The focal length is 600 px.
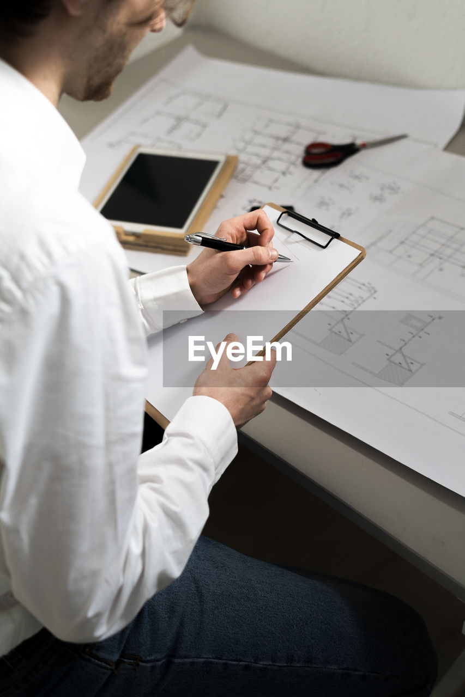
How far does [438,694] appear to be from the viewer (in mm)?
889

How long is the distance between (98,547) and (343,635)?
353mm

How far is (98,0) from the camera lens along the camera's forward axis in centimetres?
46

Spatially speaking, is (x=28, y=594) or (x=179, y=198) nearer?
(x=28, y=594)

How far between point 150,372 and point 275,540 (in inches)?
25.7

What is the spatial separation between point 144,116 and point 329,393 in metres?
0.78

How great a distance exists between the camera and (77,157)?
1.92 ft

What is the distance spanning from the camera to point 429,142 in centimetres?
103

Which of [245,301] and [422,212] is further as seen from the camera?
[422,212]

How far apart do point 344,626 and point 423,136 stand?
2.64ft

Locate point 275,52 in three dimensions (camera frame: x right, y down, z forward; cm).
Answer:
(10, -66, 133)

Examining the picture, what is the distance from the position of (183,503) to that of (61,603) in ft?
0.43

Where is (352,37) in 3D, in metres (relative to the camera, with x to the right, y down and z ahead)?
(0.24, -0.62, 1.18)

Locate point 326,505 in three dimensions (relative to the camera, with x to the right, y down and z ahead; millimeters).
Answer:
(200, 333, 1268)

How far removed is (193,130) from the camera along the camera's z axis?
3.82ft

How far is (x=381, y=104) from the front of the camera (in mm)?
1142

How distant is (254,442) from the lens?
703mm

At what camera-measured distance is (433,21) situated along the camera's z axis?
106 cm

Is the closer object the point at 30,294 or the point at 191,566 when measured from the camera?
the point at 30,294

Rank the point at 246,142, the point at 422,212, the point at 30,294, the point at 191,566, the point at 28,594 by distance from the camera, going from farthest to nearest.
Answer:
1. the point at 246,142
2. the point at 422,212
3. the point at 191,566
4. the point at 28,594
5. the point at 30,294

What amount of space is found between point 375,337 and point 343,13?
2.50 feet

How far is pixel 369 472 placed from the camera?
0.65m

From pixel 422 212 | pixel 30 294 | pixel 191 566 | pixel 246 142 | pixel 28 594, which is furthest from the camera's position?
pixel 246 142
